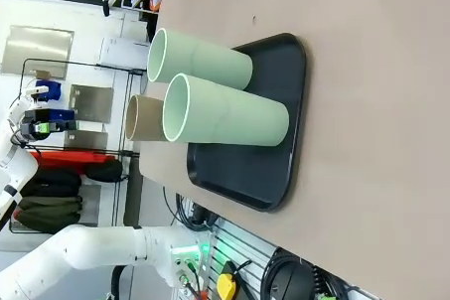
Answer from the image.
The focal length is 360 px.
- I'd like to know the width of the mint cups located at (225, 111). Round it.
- about 8 cm
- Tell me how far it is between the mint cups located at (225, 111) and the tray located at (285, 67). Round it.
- about 14 cm
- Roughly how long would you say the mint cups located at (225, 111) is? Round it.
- about 18 cm
